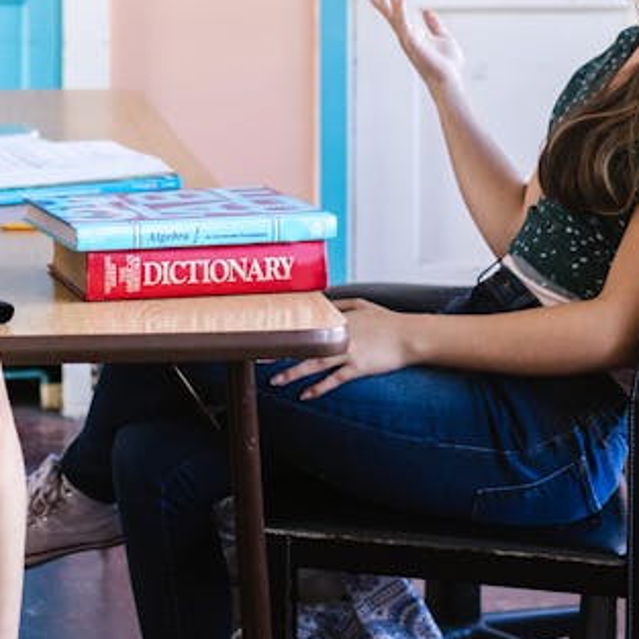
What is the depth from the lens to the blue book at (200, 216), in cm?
224.8
